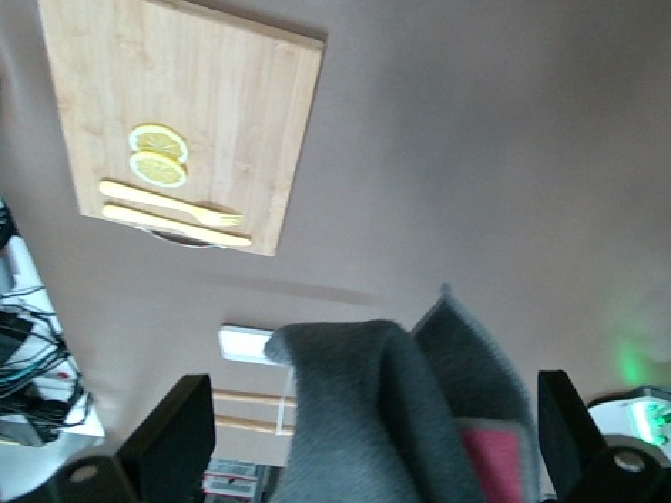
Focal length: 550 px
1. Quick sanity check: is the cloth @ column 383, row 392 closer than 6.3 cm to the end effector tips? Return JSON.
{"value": true}
